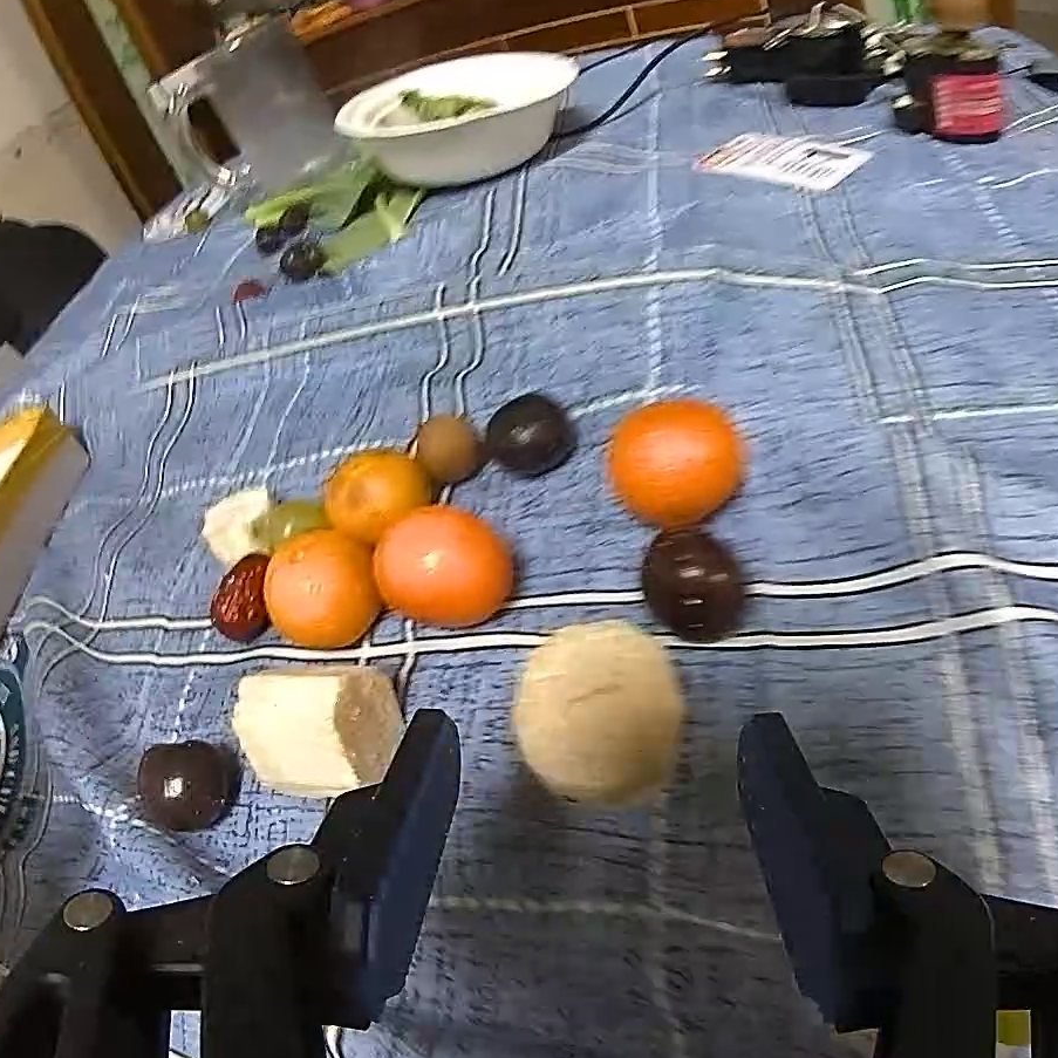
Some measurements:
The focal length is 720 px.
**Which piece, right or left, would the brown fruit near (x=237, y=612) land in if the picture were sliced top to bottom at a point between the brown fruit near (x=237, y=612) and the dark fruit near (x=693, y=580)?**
left

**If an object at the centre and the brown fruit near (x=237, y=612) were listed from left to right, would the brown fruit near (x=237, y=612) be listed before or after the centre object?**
before

